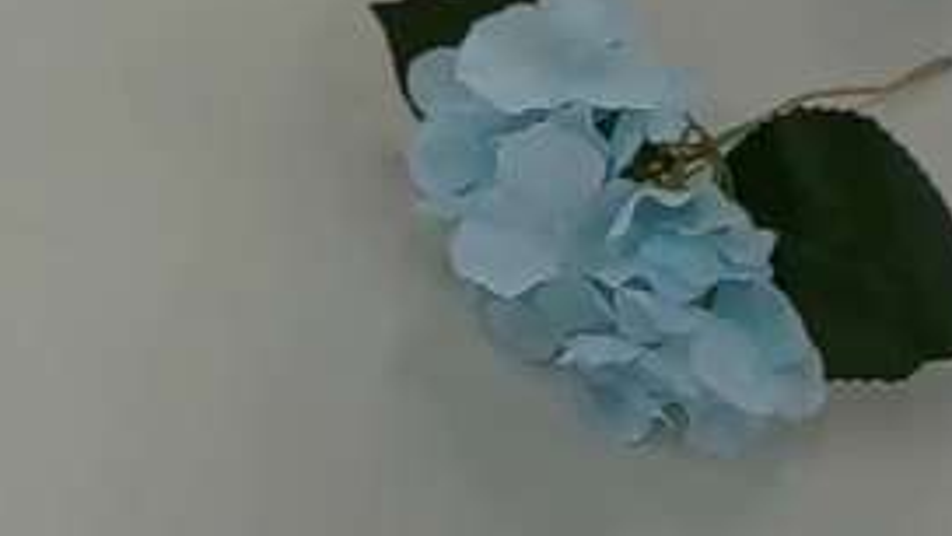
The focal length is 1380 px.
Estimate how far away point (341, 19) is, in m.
0.55
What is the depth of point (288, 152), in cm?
50.3
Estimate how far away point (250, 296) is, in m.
0.47
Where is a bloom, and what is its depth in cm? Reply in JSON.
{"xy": [530, 145], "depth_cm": 42.3}
